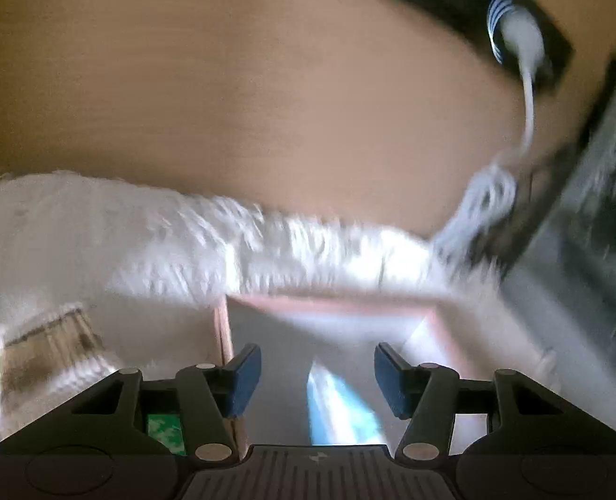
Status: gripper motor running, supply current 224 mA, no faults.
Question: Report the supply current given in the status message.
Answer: The supply current is 224 mA.

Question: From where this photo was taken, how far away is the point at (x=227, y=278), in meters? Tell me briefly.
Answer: Close to 0.267m.

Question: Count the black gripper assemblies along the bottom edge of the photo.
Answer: Two

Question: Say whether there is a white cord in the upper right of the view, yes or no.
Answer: Yes

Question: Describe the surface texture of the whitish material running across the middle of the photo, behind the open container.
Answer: It looks crinkled and slightly shiny.

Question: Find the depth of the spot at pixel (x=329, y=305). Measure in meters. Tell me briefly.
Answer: I'd estimate 0.272m.

